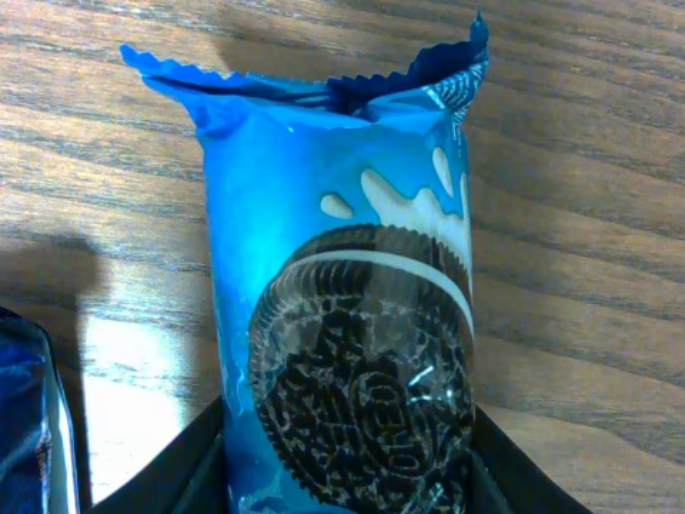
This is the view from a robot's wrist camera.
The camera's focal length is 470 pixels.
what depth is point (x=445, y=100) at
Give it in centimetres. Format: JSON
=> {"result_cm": 6.7}
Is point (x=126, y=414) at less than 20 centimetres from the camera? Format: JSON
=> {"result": true}
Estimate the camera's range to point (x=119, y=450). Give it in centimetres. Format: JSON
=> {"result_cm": 10.1}
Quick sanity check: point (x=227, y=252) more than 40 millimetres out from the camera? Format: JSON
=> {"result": true}
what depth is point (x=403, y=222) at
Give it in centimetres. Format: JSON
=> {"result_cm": 6.4}
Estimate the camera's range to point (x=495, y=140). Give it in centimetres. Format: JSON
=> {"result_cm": 10.5}
